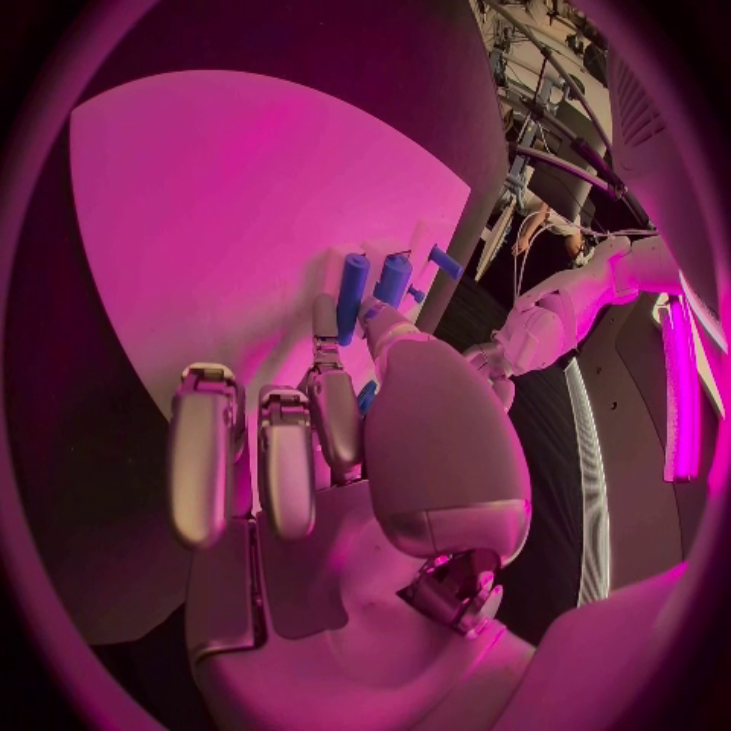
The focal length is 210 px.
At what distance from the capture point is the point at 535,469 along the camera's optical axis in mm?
978

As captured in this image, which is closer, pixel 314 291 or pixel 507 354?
pixel 314 291

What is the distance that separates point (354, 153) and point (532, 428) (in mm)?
1737

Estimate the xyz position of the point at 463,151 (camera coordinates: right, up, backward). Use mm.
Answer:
(121, 198, -170)

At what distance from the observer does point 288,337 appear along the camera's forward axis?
0.419 ft

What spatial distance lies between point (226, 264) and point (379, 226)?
0.109 metres

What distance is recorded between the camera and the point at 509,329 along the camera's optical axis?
1.092ft

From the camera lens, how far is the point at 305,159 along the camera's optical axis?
70 mm

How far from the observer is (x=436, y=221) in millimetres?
207

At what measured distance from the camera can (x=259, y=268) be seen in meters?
0.084

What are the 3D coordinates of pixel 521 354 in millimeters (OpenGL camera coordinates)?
(295, 15, -305)

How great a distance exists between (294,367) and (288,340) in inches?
1.05

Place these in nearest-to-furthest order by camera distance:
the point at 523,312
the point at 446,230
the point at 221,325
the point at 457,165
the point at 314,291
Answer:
the point at 221,325
the point at 314,291
the point at 457,165
the point at 446,230
the point at 523,312

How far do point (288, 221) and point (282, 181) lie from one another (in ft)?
0.053

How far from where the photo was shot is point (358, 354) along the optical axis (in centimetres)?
24.2

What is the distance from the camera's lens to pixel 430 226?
0.194 metres

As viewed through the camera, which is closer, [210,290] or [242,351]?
[210,290]

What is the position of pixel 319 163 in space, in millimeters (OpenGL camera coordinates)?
(-19, 74, -76)

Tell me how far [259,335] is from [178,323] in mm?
46

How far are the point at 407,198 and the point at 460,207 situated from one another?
175 mm

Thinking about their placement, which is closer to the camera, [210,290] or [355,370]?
[210,290]

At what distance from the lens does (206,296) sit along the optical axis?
0.069 metres

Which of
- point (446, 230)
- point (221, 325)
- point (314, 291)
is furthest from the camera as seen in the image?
point (446, 230)
